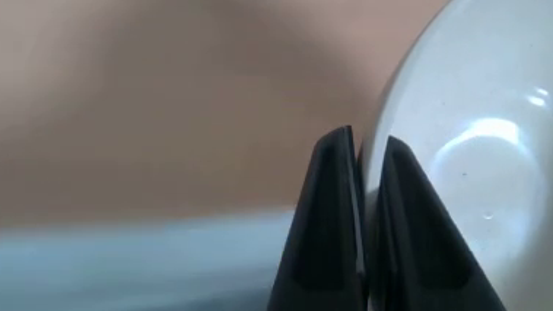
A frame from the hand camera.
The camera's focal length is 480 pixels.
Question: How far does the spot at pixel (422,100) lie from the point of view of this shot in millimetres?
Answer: approx. 140 mm

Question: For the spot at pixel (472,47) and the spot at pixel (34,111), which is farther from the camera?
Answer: the spot at pixel (34,111)

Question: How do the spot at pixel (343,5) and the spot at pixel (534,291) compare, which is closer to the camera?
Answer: the spot at pixel (534,291)

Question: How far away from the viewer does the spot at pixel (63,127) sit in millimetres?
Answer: approx. 193 mm

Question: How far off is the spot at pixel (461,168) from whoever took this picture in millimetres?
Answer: approx. 159 mm

